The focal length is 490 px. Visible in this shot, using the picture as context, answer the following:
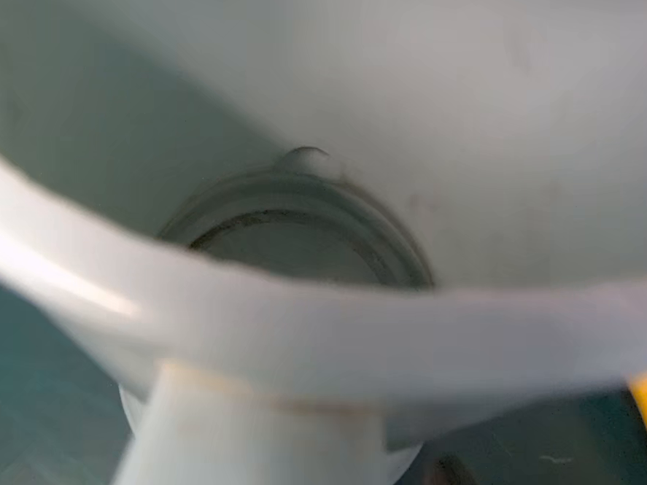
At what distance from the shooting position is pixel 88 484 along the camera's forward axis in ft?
0.653

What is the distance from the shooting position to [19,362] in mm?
213

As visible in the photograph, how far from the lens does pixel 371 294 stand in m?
0.045

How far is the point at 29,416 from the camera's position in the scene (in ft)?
0.674

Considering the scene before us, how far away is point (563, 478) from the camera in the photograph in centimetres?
23.1

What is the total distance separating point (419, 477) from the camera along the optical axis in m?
0.219

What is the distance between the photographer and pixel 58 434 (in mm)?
204

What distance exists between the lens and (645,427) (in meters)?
0.246

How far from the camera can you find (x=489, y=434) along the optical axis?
0.234 m
